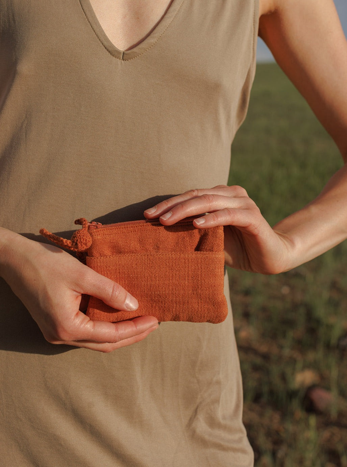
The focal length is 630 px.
Question: The orange coin purse at <154, 268> — real length? (Unit: centimeters) Leave out the unit.
Answer: 17.9

Question: Camera distance of the orange coin purse at <154, 268>? (Unit: centimeters) Leave out the unit.
Answer: 58.8

Question: Work out how far the zipper at <137, 222> is from the orange coin purse at <154, 268>. (Unit: centimeters) Leave out the unit.
Answer: 4.6

